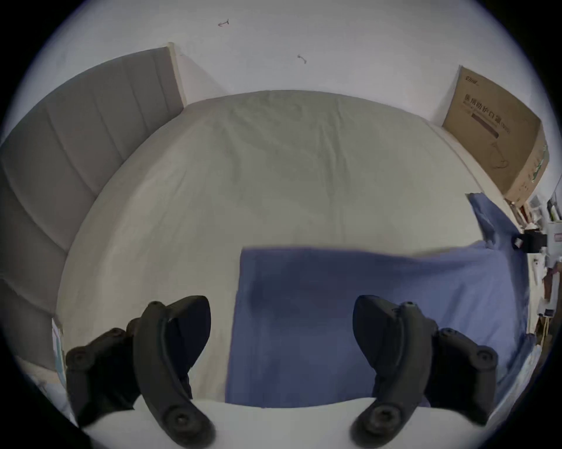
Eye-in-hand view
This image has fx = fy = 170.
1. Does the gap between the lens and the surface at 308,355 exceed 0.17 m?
no
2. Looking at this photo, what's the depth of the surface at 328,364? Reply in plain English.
Its depth is about 0.102 m.
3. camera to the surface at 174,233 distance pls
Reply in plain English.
Close to 0.177 m.
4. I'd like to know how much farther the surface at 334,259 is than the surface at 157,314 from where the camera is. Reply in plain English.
Roughly 0.103 m farther from the camera.
